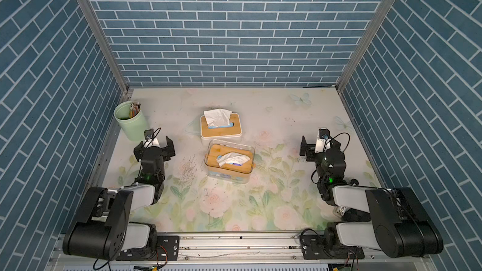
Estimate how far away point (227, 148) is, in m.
0.91
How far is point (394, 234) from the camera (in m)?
0.43
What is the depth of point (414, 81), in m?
0.79
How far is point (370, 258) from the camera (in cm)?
73.4
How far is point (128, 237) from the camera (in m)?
0.54
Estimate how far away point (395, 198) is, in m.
0.50
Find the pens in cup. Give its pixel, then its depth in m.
(134, 108), 0.906 m
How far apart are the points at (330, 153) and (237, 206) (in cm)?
38.6
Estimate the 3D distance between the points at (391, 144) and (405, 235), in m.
0.58
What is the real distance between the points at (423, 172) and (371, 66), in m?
0.48
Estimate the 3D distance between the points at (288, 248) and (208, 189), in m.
0.34
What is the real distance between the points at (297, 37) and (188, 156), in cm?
72.4
